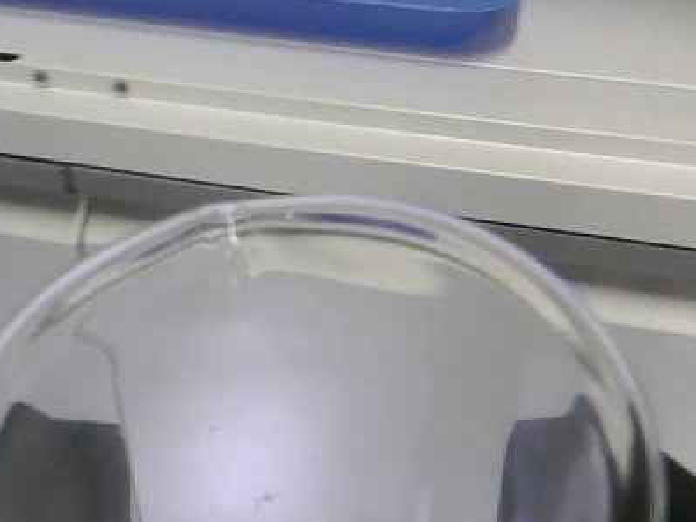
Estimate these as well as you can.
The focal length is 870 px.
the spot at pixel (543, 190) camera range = 351 mm
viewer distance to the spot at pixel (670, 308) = 382 mm
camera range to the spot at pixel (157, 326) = 110 mm
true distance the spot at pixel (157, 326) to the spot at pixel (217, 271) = 10 mm
